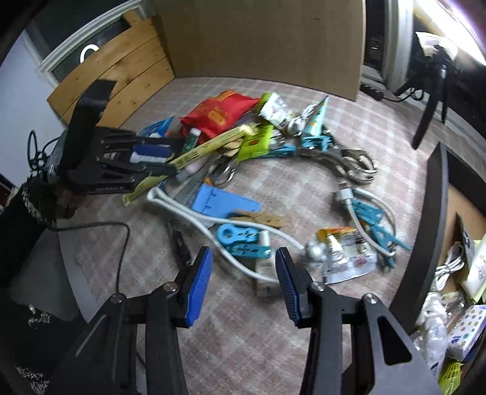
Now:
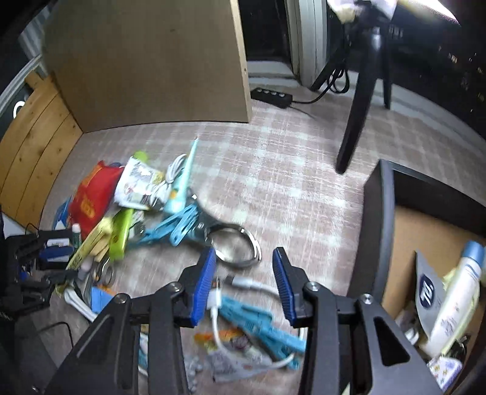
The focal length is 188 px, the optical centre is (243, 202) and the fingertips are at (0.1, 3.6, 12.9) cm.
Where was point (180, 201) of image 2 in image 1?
[318, 129]
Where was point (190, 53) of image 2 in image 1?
[325, 39]
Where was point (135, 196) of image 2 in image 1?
[278, 117]
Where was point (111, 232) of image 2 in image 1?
[250, 136]
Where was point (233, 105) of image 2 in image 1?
[347, 86]
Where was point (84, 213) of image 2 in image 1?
[212, 120]
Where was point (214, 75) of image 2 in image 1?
[340, 61]
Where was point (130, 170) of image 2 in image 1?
[274, 99]
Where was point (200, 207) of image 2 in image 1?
[333, 138]
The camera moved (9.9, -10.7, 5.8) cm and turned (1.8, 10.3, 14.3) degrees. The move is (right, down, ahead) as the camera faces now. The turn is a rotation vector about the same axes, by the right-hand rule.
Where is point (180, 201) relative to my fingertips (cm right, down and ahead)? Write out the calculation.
Same point in image 1: (318, 129)
Lens distortion: too large to triangulate
Estimated depth ≈ 18.6 cm
Right of the camera ≈ -6.5 cm
Down from the camera ≈ -0.1 cm
Offset = (right, down, depth) - fingertips = (-6.5, -0.1, 18.6) - (0.1, 3.6, 12.9) = (-6.6, -3.7, 5.7) cm
If I closed now, would that point be between the fingertips? no
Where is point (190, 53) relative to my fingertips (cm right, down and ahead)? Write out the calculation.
Same point in image 1: (325, 39)
Lens distortion: too large to triangulate
Estimated depth ≈ 17.2 cm
Right of the camera ≈ -6.6 cm
Down from the camera ≈ -18.8 cm
Offset = (right, down, depth) - fingertips = (-6.6, -18.8, 17.2) - (0.1, 3.6, 12.9) = (-6.7, -22.4, 4.3) cm
If I closed now, would that point be between the fingertips? no
